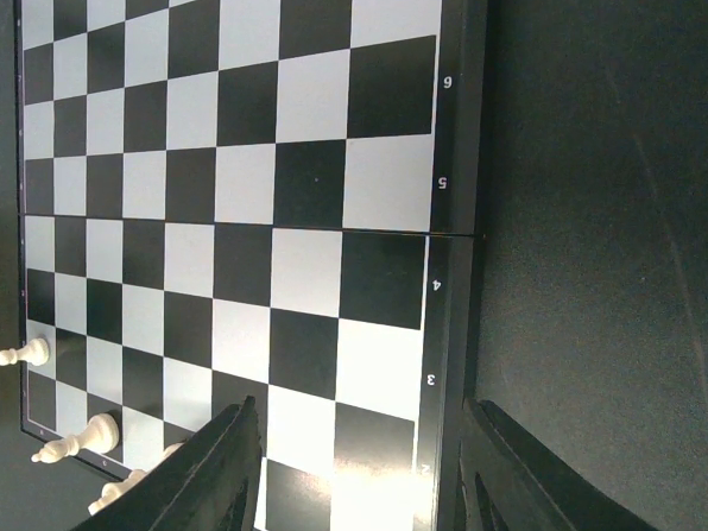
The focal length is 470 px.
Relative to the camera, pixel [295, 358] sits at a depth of 181 mm.
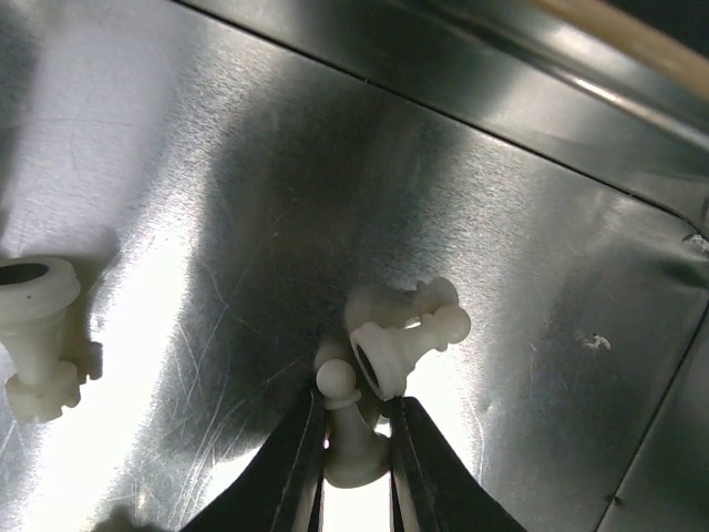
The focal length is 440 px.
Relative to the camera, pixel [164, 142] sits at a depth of 81 mm.
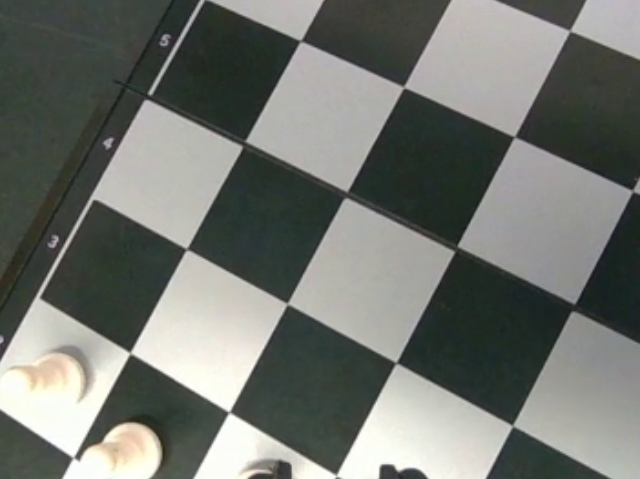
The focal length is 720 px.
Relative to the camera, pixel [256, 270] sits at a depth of 187 mm.
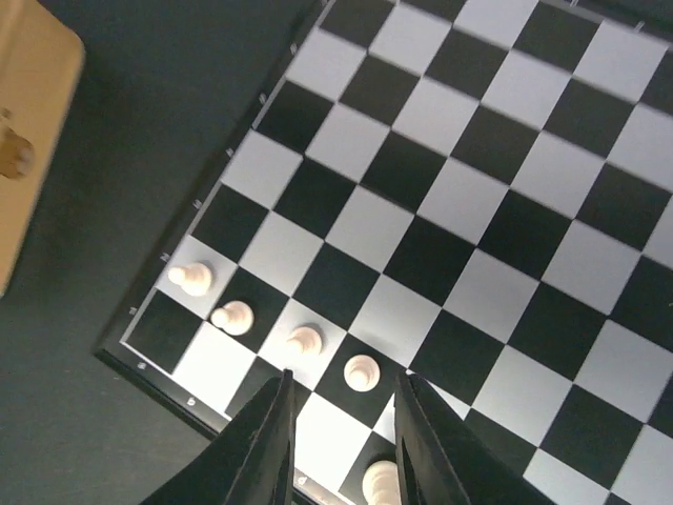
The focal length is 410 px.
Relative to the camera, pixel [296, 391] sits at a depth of 190 mm.
